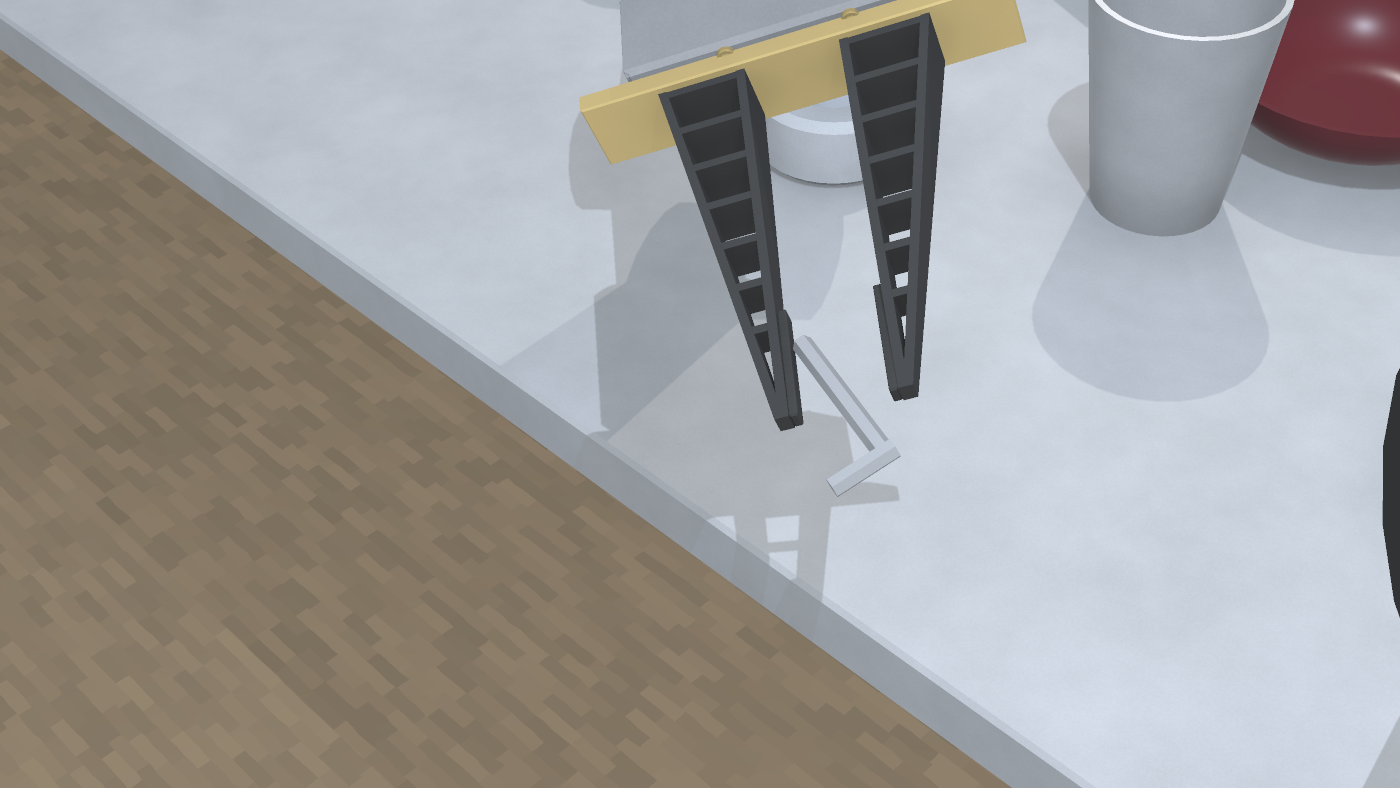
The hex key seen at 852,414 and the cup seen at 1173,104: which is further from the camera? Tell me briefly.
Answer:
It would be the cup.
Point 583,108 and point 510,384: which is further from the camera? Tell me briefly.
Answer:
It would be point 510,384.
Point 1375,50 and point 497,467: which is further from the camera? Tell me briefly.
Answer:
It would be point 497,467.
Point 366,762 and point 534,453: which is further from the camera? Tell me briefly.
Answer:
It would be point 534,453.
